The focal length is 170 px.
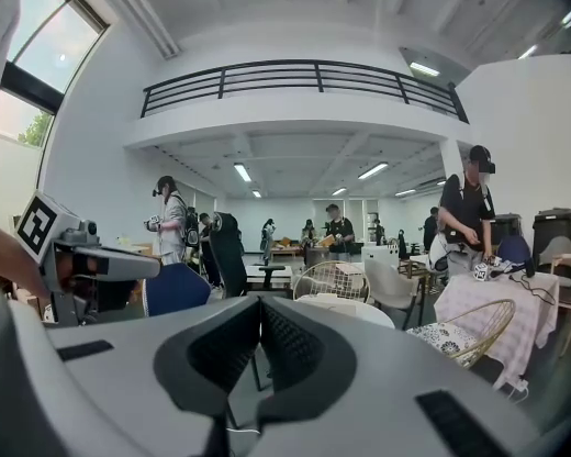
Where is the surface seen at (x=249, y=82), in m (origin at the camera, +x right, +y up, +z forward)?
(-0.494, 2.252, 1.993)

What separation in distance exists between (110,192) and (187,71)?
8.236 ft

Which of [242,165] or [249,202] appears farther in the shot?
[249,202]

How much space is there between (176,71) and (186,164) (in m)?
2.179

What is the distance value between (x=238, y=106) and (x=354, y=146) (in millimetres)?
2184

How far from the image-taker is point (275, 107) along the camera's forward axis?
72.31 inches

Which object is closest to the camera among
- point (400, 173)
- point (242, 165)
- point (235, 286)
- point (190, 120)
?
point (235, 286)

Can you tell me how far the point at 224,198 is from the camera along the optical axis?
5523 mm

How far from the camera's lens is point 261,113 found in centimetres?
183.6

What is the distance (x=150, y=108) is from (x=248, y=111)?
1983 mm

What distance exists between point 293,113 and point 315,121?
29.8cm

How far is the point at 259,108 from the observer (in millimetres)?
1831

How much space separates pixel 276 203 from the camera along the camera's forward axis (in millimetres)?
5584

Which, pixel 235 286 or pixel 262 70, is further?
pixel 262 70

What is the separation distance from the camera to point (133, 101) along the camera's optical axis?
1.696 m

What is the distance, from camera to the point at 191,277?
3.038 ft

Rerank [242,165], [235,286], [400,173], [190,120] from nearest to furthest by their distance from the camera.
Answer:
[235,286]
[190,120]
[242,165]
[400,173]

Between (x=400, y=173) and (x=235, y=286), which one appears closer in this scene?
(x=235, y=286)

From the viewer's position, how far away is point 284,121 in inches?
73.56

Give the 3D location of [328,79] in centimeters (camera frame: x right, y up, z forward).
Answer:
(75.9, 232.2, 204.9)

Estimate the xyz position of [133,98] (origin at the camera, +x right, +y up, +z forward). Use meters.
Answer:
(-2.596, 2.267, 1.669)

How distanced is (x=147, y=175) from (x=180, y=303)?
3.053 m

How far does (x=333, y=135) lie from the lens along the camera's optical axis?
2696 millimetres
